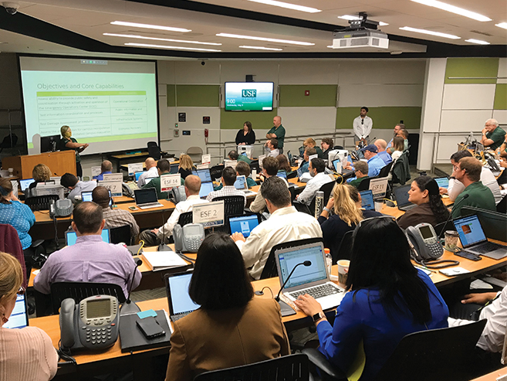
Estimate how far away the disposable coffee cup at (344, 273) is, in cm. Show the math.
Edge pixels: (344, 259), (340, 284)
True size across the view ≈ 17.6 cm
Size in the image = √((344 - 340)² + (284 - 259)²) = 25 px
Focal length ≈ 420 px
Distance from the camera = focal length · true size / size in the image = 420 · 17.6 / 25 = 295.7 cm
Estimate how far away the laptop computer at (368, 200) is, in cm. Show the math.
Edge pixels: (365, 190), (368, 209)
True size across the view ≈ 25.3 cm
Size in the image = √((368 - 365)² + (209 - 190)²) = 19 px
Distance from the camera = focal length · true size / size in the image = 420 · 25.3 / 19 = 559.3 cm
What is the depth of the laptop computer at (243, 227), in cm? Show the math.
Edge pixels: (229, 223), (259, 223)
True size across the view ≈ 30.2 cm
Size in the image = 259 - 229 = 30 px
Distance from the camera = focal length · true size / size in the image = 420 · 30.2 / 30 = 422.8 cm
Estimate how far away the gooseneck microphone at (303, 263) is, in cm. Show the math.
Edge pixels: (309, 260), (275, 299)
True size across the view ≈ 34.7 cm
Size in the image = √((309 - 275)² + (299 - 260)²) = 52 px
Distance from the camera = focal length · true size / size in the image = 420 · 34.7 / 52 = 280.3 cm
